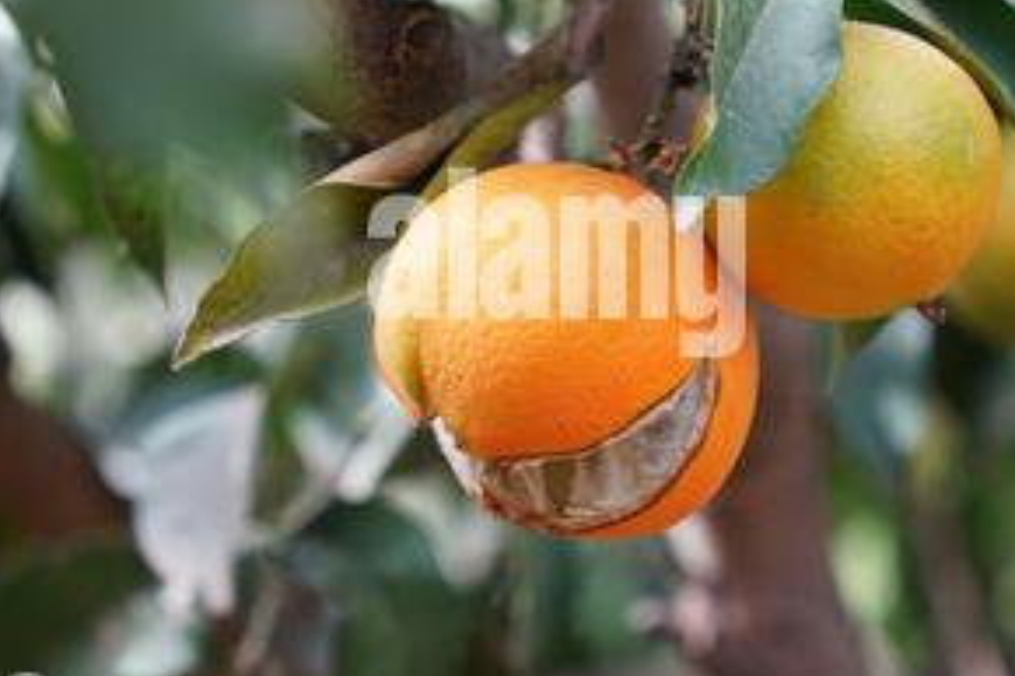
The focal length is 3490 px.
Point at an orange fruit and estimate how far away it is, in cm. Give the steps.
Pixel: (568, 348)
Opposite edges: (425, 211), (715, 492)
Size in pixels = sqrt((715 - 425)^2 + (492 - 211)^2) = 404 px
True size: about 7.6 cm
Distance = focal length * true size / size in pixels = 3490 * 7.6 / 404 = 65.7 cm
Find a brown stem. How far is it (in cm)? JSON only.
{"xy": [789, 597], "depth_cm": 100.1}
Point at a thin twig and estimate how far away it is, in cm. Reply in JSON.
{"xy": [971, 642], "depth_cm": 131.8}
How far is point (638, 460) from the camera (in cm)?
67.6
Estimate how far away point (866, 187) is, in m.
0.663
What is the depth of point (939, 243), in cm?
67.4
